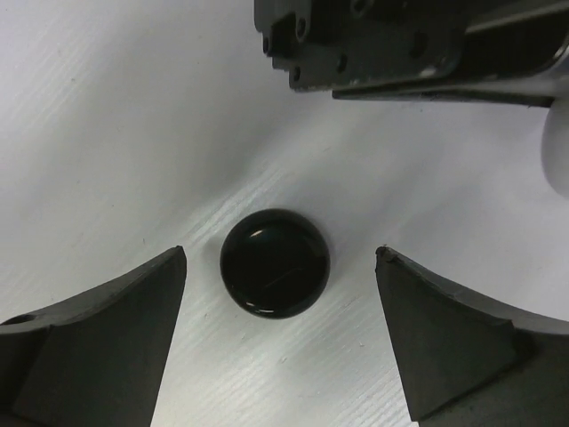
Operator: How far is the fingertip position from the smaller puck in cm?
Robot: 0.3 centimetres
